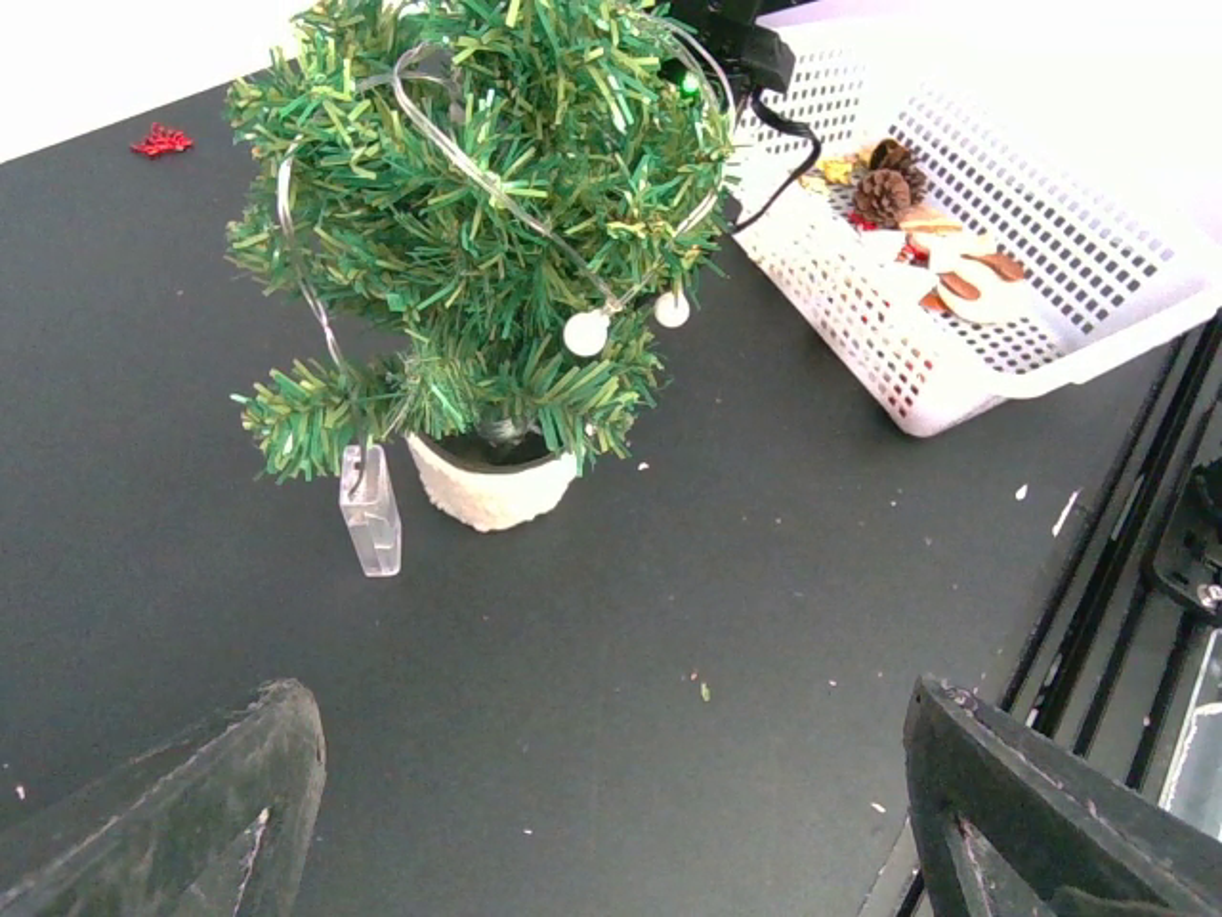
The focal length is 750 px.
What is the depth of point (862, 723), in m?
0.386
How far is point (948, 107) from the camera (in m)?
0.616
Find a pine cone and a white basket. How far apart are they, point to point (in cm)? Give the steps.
Pine cone: pixel (883, 195), depth ≈ 60.4 cm
White basket: pixel (860, 323), depth ≈ 48.1 cm
Gap across the image ≈ 14.1 cm
Depth gap = 60.4 - 48.1 = 12.3 cm
Total distance = sqrt(gap across the image^2 + depth gap^2) = sqrt(14.1^2 + 12.3^2) = 18.7 cm
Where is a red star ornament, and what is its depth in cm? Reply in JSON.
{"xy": [165, 136], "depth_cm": 55.5}
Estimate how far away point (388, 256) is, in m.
0.242
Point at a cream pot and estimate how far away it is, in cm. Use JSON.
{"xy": [493, 488], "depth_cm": 37.1}
